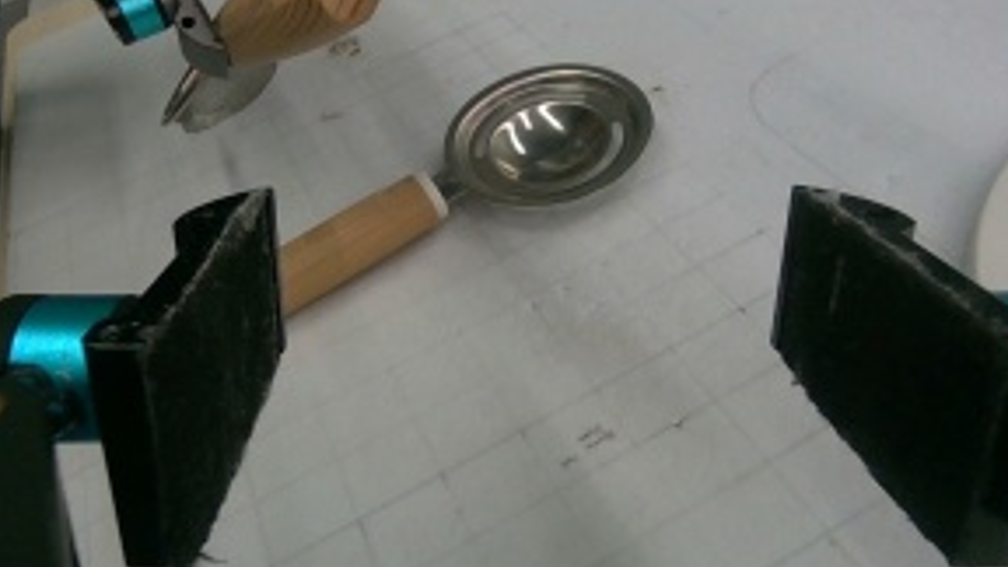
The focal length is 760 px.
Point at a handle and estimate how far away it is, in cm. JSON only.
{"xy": [362, 236], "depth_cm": 24.5}
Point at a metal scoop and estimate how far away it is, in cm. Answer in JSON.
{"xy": [547, 134], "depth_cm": 27.1}
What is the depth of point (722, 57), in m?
0.294
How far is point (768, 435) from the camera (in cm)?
18.5
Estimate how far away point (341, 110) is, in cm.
33.1
